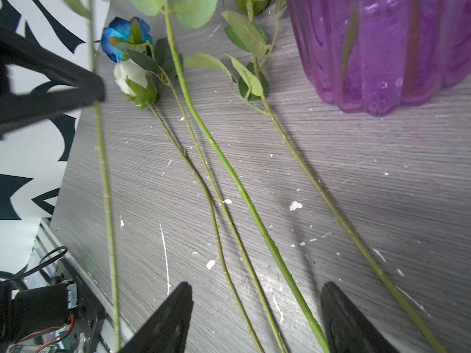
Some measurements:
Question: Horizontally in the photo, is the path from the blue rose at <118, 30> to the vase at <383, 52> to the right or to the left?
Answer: right

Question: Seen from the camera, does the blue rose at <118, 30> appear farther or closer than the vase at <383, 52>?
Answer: farther

